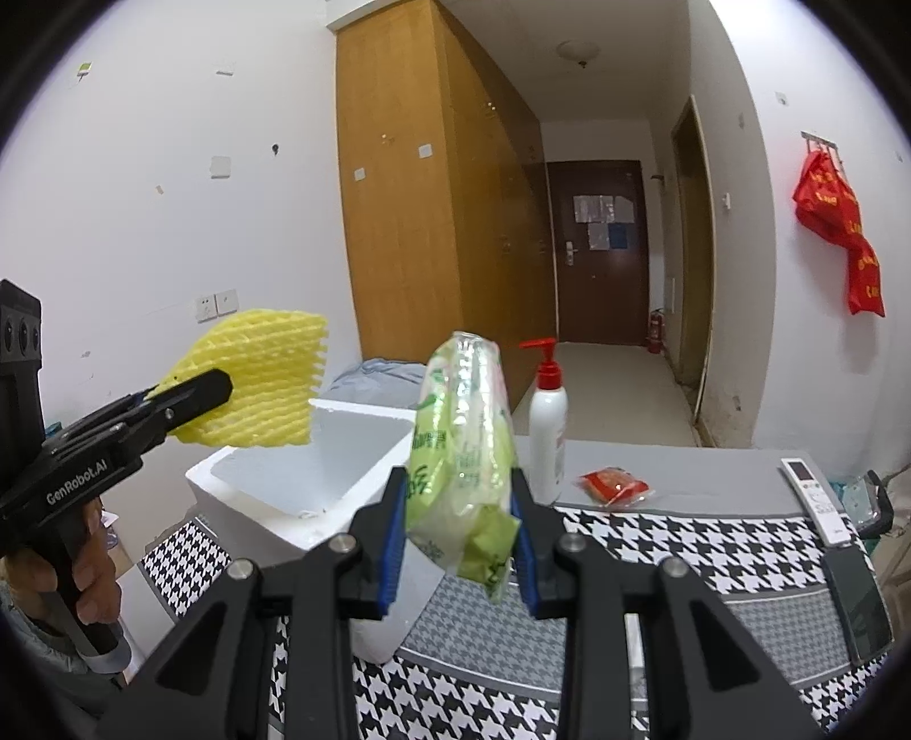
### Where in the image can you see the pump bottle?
(548,424)

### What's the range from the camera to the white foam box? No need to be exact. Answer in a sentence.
In camera coordinates, the white foam box has a depth of 15 in.

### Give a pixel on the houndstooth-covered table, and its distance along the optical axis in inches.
(655,547), 12 in

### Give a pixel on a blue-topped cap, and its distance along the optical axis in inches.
I can't answer that: there isn't a blue-topped cap in the photo.

